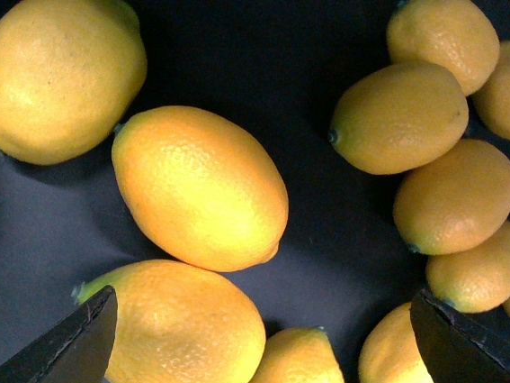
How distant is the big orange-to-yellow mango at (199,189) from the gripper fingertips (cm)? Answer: 5.5 cm
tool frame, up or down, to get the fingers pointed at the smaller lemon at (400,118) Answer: up
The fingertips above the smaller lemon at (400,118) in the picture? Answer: no
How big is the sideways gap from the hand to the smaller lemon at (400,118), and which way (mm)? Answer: right by 80 mm
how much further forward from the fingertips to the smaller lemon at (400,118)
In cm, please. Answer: 11.5 cm
